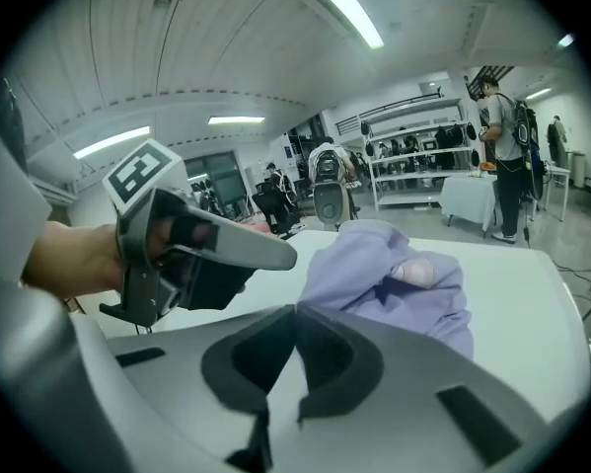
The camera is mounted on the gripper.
Range to point (207, 143)? 3.31 meters
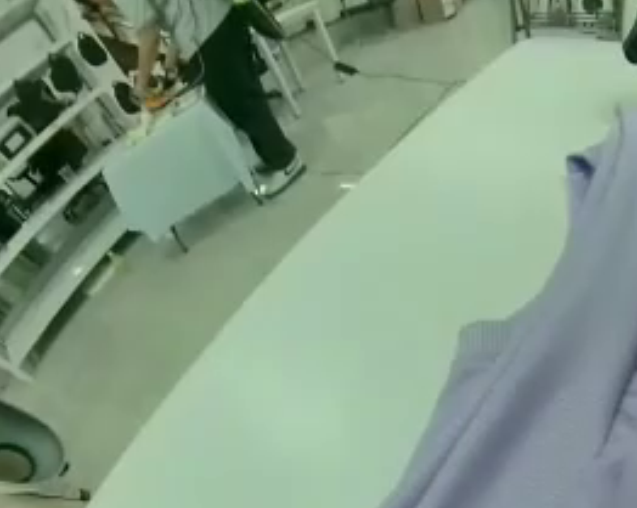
Range to point (258, 173)? 2.46 meters
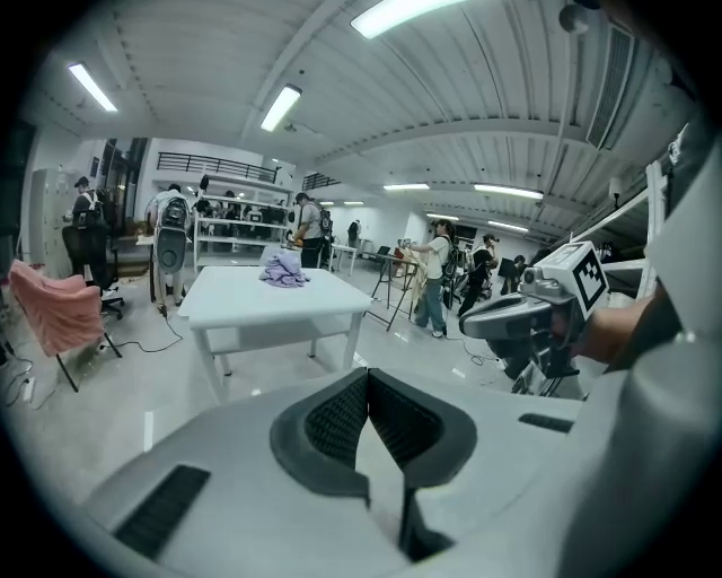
Range to point (375, 359)? 1.64 meters
